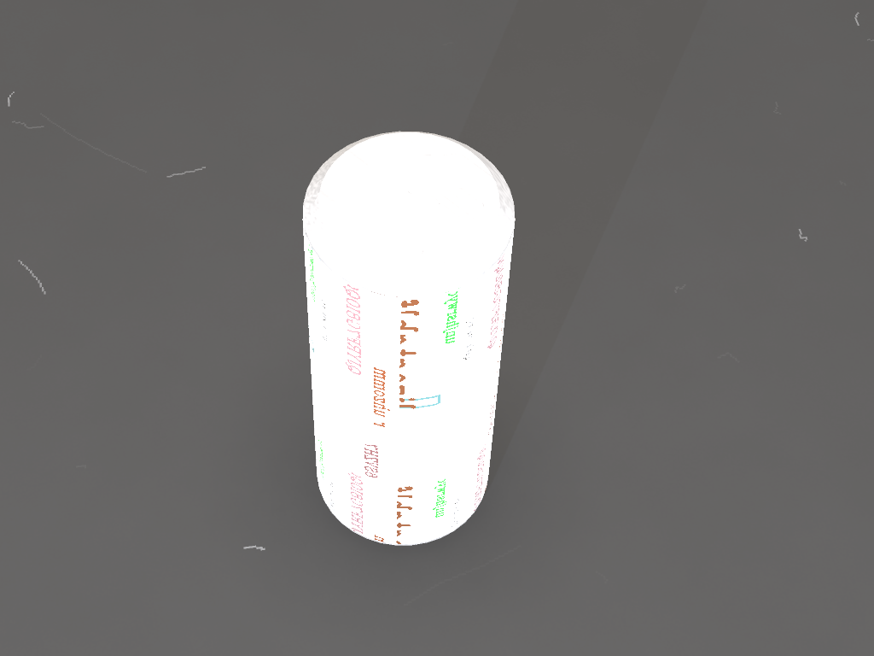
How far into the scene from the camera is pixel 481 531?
522mm

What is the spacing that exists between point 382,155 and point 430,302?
43 millimetres

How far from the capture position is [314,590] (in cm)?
50.9

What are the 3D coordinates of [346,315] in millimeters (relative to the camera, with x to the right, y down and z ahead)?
(-23, -3, 426)

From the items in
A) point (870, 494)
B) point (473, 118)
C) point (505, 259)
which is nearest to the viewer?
point (505, 259)

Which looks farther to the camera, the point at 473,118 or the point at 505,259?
the point at 473,118

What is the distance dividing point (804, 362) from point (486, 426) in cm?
13.3

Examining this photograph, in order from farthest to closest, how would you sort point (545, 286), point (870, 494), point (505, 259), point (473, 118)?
point (473, 118) → point (545, 286) → point (870, 494) → point (505, 259)

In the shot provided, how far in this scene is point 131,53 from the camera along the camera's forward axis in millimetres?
635

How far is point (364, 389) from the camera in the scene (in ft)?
1.471

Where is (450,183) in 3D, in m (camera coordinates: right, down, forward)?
(0.003, -0.036, 0.427)

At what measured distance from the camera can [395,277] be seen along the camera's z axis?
41.1 centimetres

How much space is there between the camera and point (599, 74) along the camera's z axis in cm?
63.6

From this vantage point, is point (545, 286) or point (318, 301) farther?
point (545, 286)

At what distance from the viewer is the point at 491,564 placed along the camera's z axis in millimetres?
515

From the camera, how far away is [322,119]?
2.030 feet

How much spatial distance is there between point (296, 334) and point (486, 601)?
4.49 inches

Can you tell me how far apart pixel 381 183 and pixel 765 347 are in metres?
0.190

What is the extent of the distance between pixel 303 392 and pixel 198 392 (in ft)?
0.110

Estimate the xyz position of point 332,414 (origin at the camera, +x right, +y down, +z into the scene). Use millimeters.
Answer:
(-29, 24, 471)

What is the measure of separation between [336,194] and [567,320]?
16.4cm

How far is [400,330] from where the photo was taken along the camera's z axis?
423mm
